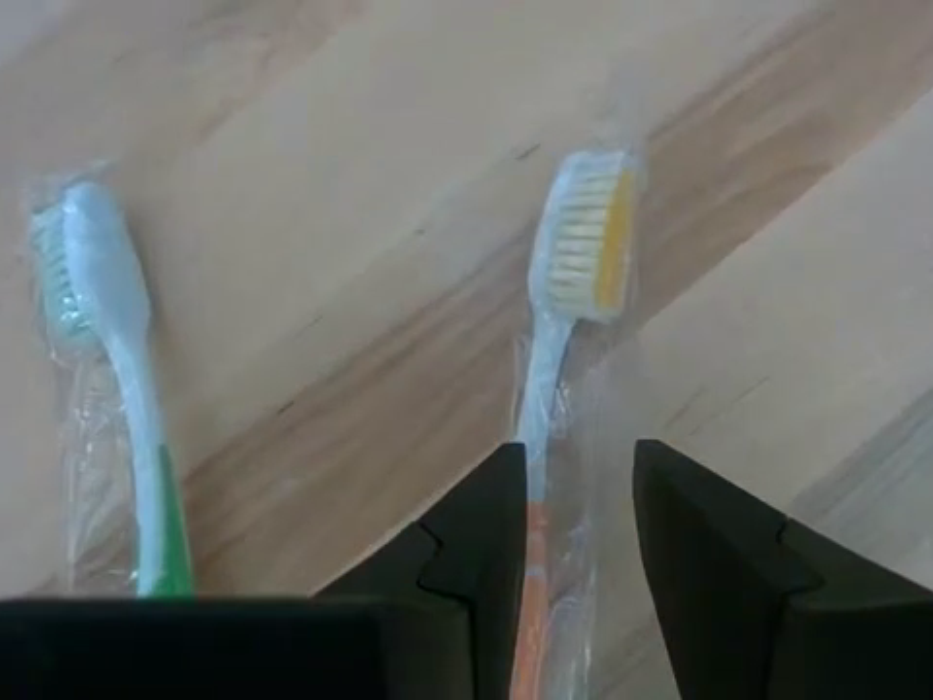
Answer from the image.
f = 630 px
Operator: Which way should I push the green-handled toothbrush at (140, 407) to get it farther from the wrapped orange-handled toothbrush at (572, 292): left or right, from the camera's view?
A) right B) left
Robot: B) left
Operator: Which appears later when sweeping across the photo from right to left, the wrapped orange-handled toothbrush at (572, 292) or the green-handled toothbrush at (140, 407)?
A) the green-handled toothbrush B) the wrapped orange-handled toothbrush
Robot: A) the green-handled toothbrush
